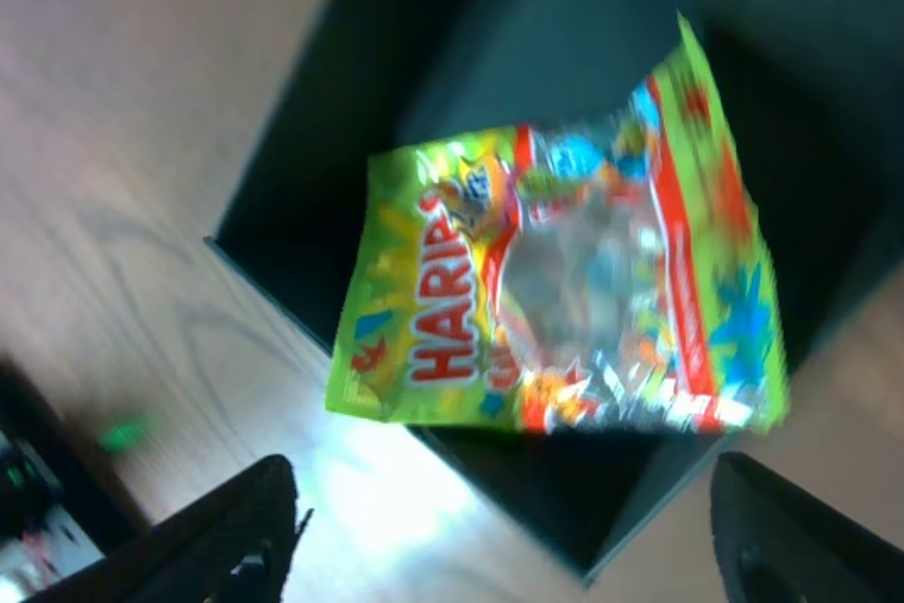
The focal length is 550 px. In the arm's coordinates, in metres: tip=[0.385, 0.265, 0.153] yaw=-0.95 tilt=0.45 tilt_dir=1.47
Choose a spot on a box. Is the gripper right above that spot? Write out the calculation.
Box: pixel (430, 66)
Spot straight below the gripper: (597, 359)
Gap right in the image ≈ -0.092 m
Gap up in the image ≈ 0.119 m
Image right, in the arm's axes = (cos(yaw), sin(yaw)) = (cos(-0.95), sin(-0.95)) = (0.582, -0.813)
Image up, in the arm's axes = (-sin(yaw), cos(yaw)) = (0.813, 0.582)
Move = gap right × image right + gap up × image up = -0.092 × (0.582, -0.813) + 0.119 × (0.813, 0.582) = (0.043, 0.144) m
Goal = tip + move = (0.385, 0.265) + (0.043, 0.144) = (0.428, 0.409) m
Distance to move = √(0.043² + 0.144²) = 0.150 m
Lined up (within 0.02 m)? 0.150 ≥ 0.02, so no
